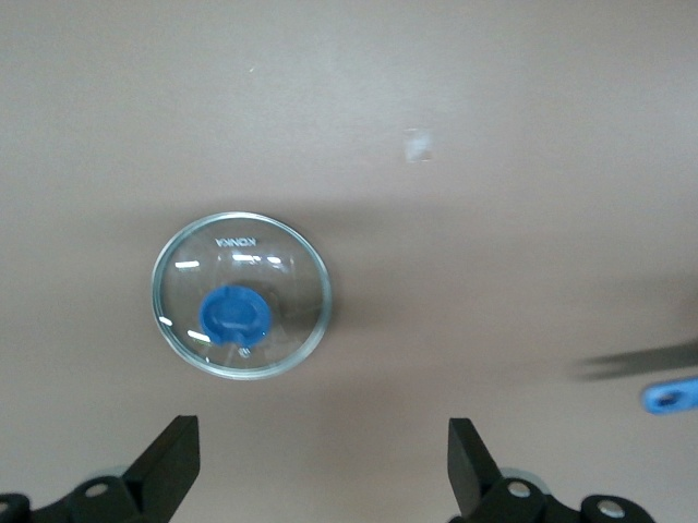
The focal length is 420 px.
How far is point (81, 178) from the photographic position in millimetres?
369

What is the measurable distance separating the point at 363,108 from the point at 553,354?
328 mm

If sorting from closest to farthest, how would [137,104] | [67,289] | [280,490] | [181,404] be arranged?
[137,104] < [67,289] < [181,404] < [280,490]

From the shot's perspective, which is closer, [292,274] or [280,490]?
[292,274]

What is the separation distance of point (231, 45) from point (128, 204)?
0.547 feet

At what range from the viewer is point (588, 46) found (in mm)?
380

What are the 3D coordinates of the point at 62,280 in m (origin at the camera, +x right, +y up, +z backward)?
(-0.270, -0.013, -0.391)

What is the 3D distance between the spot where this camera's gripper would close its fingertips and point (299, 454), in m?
0.337

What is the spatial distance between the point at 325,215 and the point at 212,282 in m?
0.127

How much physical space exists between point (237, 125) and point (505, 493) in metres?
0.350

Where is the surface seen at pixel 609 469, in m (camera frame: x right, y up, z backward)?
(0.312, -0.247, -0.510)

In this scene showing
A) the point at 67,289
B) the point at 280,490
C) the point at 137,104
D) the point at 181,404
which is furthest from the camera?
the point at 280,490

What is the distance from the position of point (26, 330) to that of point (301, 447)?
0.973 feet

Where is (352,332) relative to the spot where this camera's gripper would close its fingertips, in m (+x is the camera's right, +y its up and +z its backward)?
(0.011, -0.006, -0.268)

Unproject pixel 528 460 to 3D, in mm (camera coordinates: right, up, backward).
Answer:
(208, -229, -495)

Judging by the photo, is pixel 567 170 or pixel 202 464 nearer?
pixel 567 170

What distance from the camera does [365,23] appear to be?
35.8cm

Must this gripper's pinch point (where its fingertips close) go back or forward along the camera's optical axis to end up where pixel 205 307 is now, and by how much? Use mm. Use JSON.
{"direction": "forward", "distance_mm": 210}

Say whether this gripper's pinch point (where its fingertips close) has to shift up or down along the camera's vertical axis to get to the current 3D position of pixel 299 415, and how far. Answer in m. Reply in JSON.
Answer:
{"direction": "down", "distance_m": 0.098}

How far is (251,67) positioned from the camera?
0.359 metres

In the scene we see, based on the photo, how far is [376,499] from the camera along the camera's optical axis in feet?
1.607

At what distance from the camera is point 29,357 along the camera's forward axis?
16.05 inches

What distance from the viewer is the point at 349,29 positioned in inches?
14.11

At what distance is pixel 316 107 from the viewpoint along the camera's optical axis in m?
0.372

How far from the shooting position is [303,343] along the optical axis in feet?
1.410

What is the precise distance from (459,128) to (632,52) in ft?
0.564

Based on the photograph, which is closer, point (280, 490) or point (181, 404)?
point (181, 404)
